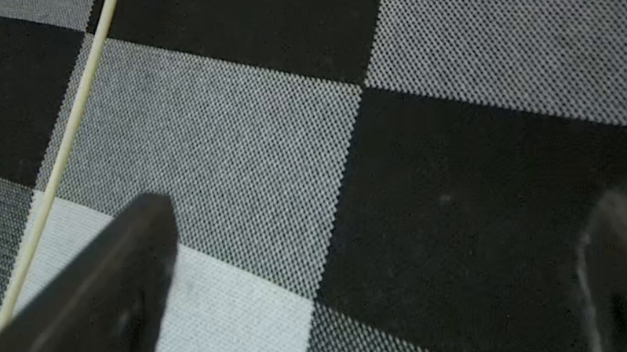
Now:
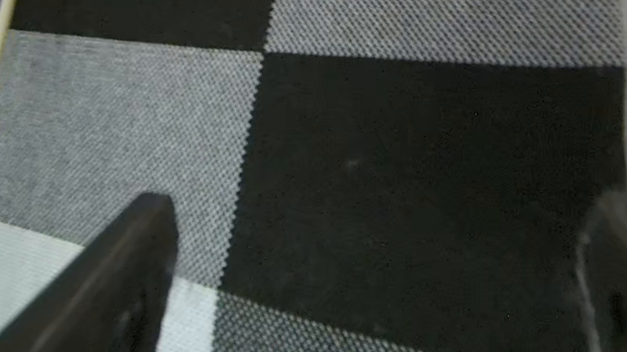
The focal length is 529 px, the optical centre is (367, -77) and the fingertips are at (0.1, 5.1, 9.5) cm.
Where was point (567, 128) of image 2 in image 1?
out of view
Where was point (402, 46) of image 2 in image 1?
[494, 94]
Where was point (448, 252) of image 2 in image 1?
[535, 291]
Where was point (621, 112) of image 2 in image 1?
out of view
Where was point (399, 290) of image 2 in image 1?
[488, 321]
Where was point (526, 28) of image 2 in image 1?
[616, 89]
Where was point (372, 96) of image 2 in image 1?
[466, 138]
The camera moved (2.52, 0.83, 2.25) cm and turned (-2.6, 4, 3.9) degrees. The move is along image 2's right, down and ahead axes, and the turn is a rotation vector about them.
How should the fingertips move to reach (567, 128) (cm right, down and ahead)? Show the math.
Same point in image 1: out of view, so can't triangulate
Estimated depth ≈ 15.3 cm
Right of the camera ≈ 5.8 cm
Down from the camera ≈ 5.6 cm
Offset = (right, down, depth) − fingertips = (5.8, 5.6, 15.3) − (0.1, 5.1, 9.5) = (5.7, 0.5, 5.8) cm
Between the fingers? no
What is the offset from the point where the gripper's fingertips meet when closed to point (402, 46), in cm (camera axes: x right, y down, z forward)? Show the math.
Same point in image 1: (494, 94)
Lens distortion: small
Corrected for the turn = (494, 94) rotated by (2.6, -4, -3.9) degrees = (464, 58)
Shift in x = 464 − 402 = 62 px
Pixels from centre = 464 − 367 = 97 px
Depth = (focal length × move right − pixels from centre × move ahead) / shift = (529 × 2.52 − 97 × 2.25) / 62 = (1333.08 − 218.25) / 62 = 1114.83 / 62 = 18.0 cm
Right of the camera ≈ 1.2 cm
Down from the camera ≈ 3.9 cm
Offset = (right, down, depth) − fingertips = (1.2, 3.9, 18.0) − (0.1, 5.1, 9.5) = (1.1, -1.2, 8.5) cm
Between the fingers? no
